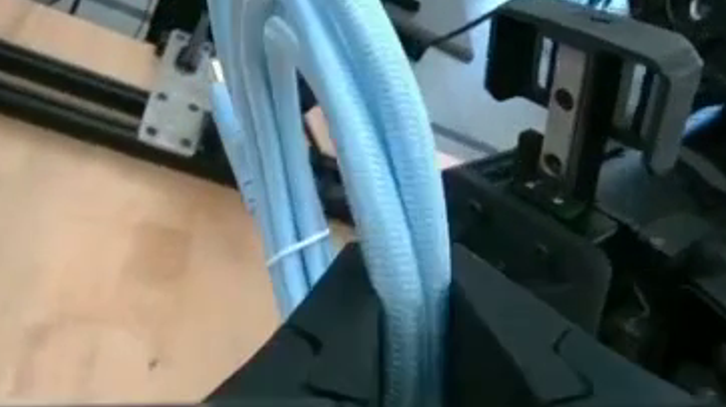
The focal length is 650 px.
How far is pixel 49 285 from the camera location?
0.419 metres

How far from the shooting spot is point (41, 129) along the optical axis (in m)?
0.505

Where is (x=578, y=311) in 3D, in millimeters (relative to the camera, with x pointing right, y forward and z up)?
(54, 167, -27)

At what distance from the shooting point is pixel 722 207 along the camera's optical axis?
0.673 ft

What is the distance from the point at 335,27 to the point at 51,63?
52.1cm

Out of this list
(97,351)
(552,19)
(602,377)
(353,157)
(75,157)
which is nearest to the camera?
(602,377)

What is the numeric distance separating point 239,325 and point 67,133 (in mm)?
212

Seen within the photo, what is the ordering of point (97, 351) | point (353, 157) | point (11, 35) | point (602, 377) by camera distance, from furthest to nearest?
1. point (11, 35)
2. point (97, 351)
3. point (353, 157)
4. point (602, 377)

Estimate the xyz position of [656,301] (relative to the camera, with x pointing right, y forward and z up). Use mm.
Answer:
(79, 180, -26)

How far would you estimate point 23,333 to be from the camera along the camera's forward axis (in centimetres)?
39.0

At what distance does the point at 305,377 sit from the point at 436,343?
30mm

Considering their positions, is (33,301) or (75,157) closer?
(33,301)

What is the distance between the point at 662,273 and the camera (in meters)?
0.178

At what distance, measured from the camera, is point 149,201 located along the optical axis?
0.510m

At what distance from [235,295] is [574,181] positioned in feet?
1.155

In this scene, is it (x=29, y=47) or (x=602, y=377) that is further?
(x=29, y=47)

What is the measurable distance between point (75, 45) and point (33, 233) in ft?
0.771

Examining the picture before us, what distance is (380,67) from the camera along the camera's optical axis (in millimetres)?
85

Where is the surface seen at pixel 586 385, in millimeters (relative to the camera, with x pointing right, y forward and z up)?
(21, 63, -17)

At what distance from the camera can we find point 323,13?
89mm

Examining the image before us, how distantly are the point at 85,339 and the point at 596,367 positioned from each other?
399 mm

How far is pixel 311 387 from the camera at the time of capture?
6.3cm

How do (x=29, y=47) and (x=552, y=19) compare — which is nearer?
(x=552, y=19)
